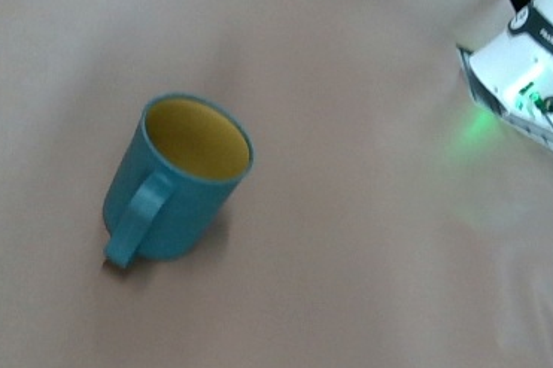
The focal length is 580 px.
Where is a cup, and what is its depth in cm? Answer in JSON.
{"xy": [173, 181], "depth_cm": 35.8}
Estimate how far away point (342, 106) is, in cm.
71.2
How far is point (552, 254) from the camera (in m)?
0.740
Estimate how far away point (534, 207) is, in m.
0.803
